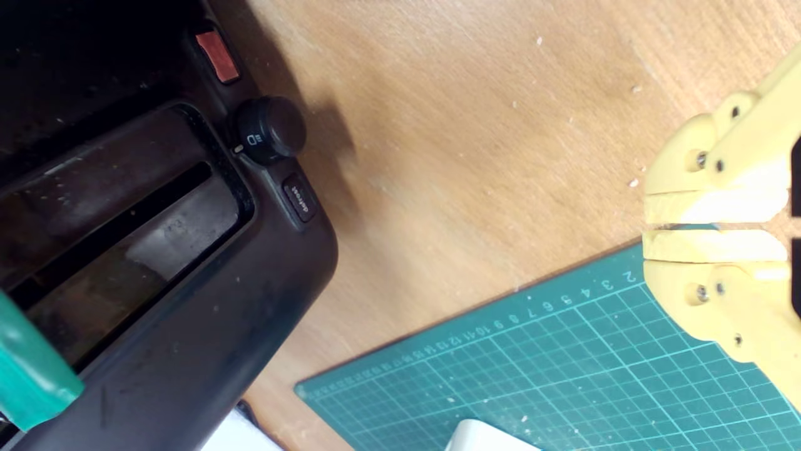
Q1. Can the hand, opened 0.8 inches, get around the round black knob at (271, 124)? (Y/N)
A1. N.

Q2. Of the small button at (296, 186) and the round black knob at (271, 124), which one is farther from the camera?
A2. The small button.

